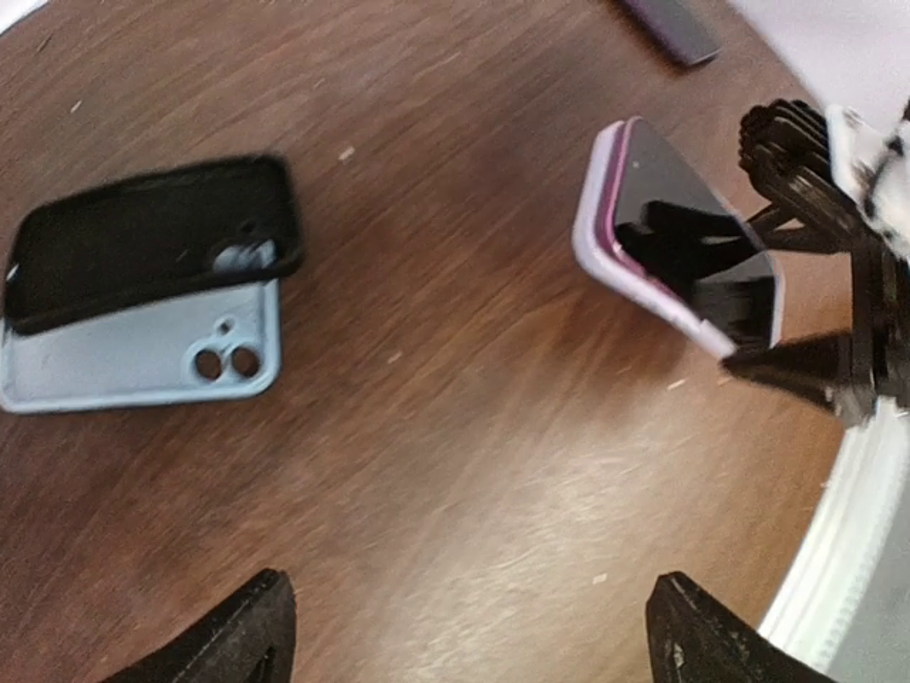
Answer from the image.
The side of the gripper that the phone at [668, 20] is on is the right.
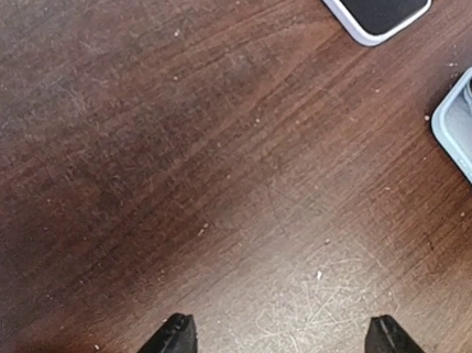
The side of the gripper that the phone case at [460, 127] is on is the right.
